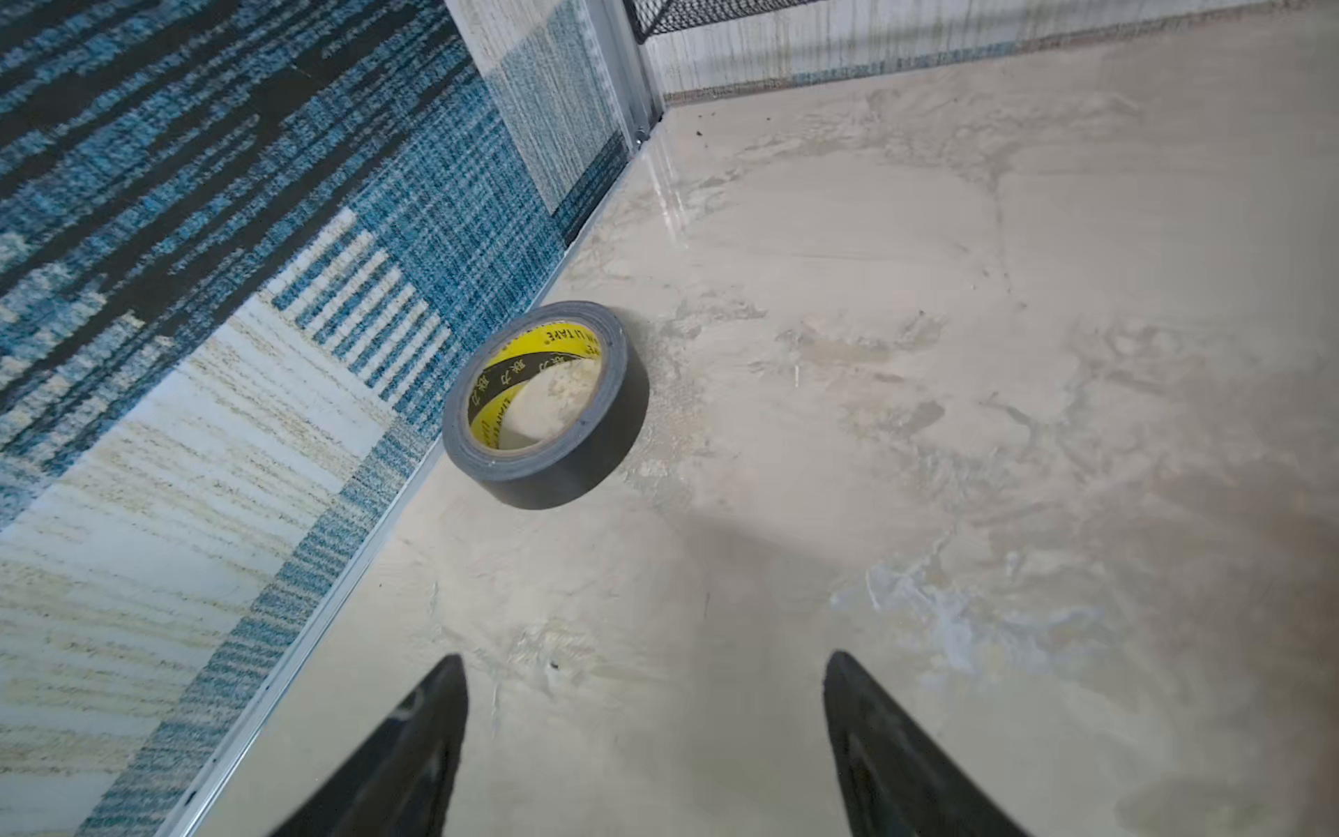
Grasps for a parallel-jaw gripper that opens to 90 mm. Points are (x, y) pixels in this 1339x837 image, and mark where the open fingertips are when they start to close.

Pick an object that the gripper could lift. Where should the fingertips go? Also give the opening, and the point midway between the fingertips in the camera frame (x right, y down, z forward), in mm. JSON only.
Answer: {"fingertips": [[456, 492], [516, 439]], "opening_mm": 40, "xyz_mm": [-92, 29, 256]}

